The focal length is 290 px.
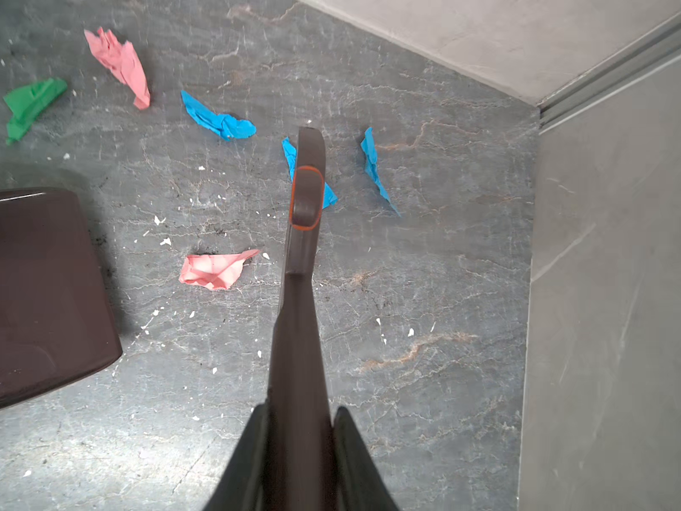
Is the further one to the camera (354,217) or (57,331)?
(354,217)

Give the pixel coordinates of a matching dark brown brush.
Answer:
[302,265]

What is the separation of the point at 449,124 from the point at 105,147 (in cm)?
45.7

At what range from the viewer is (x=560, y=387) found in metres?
0.45

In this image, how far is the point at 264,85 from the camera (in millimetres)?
358

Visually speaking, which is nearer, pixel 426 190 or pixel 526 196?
pixel 426 190

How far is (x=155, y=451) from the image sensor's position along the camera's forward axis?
26.4 cm

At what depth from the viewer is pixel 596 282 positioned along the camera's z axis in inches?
17.65

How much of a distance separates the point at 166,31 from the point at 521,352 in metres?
0.61

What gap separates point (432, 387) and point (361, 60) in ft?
1.41

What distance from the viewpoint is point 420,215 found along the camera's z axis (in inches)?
16.29

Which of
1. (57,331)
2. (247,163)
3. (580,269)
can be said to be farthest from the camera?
(580,269)

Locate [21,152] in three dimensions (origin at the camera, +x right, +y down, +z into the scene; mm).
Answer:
(-331, -101, 253)

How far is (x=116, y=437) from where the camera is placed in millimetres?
253

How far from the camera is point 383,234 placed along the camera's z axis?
0.39 metres

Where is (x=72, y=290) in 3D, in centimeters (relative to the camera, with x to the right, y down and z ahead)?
(-26.1, 3.2, 24.5)

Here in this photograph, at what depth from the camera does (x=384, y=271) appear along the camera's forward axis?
38.2 centimetres

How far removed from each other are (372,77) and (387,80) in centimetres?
2.4
